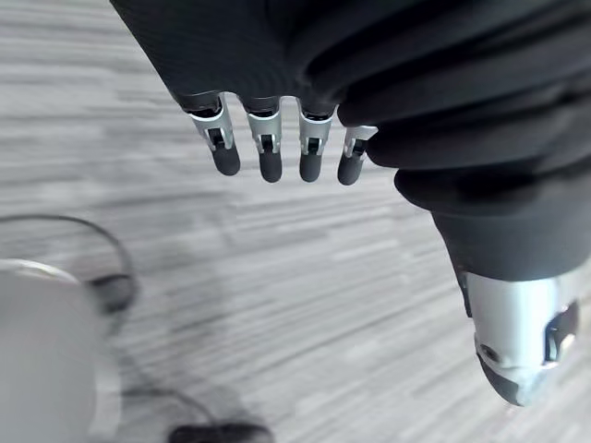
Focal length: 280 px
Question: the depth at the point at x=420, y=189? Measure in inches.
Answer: 4.2 inches

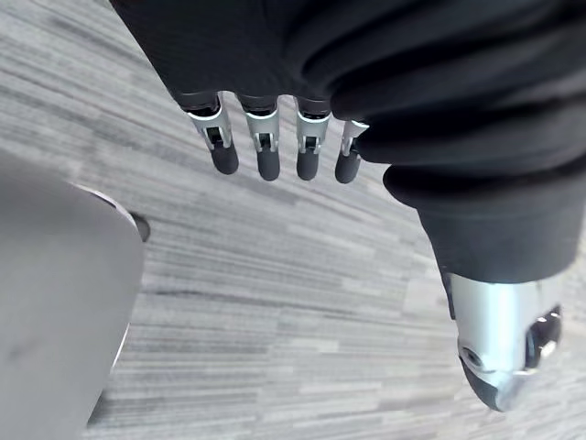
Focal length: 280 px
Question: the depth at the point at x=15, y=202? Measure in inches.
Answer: 5.1 inches

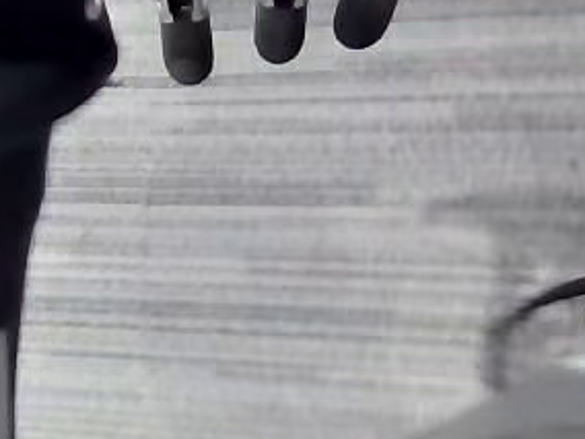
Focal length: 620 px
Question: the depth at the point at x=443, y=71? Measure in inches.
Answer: 25.0 inches

